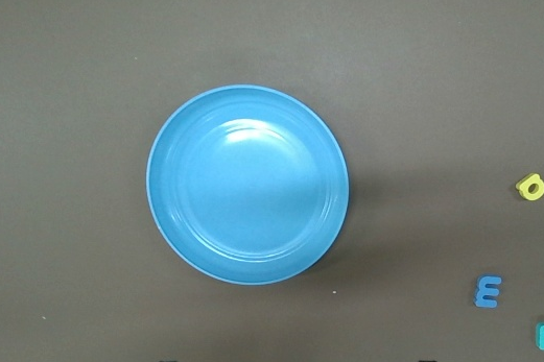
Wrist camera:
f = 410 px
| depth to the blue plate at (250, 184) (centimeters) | 41 |
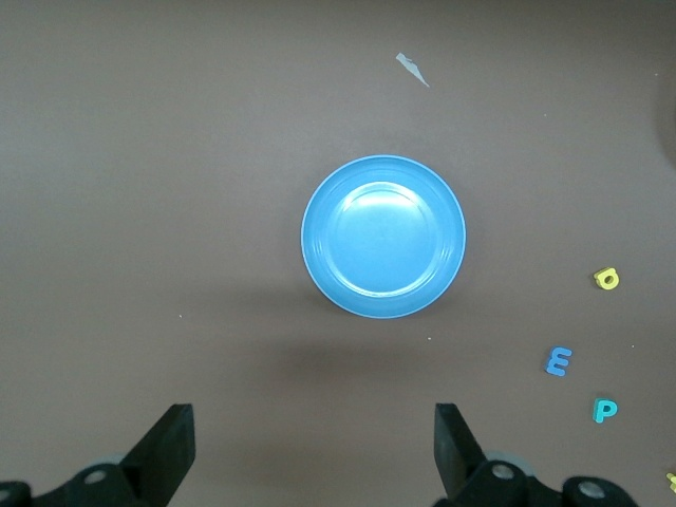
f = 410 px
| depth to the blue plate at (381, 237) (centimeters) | 51 |
